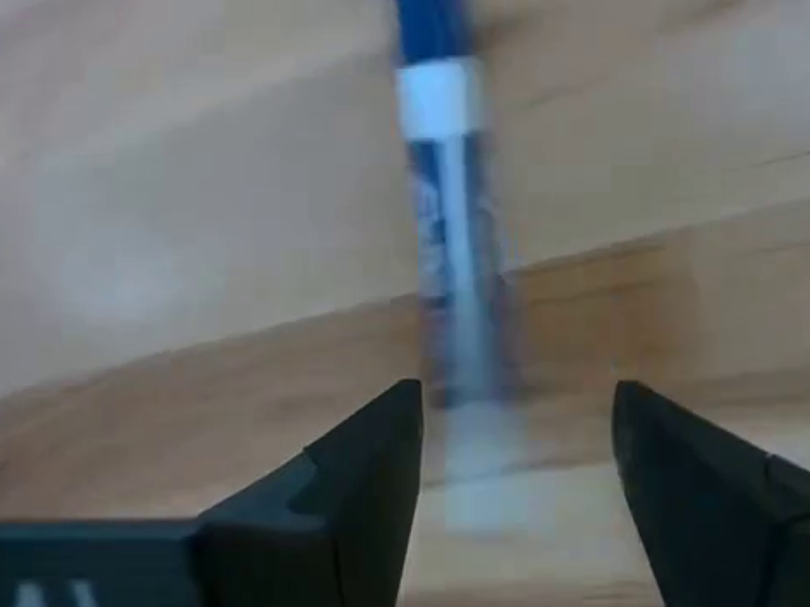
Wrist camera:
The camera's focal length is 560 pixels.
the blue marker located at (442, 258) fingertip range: 0.03 meters
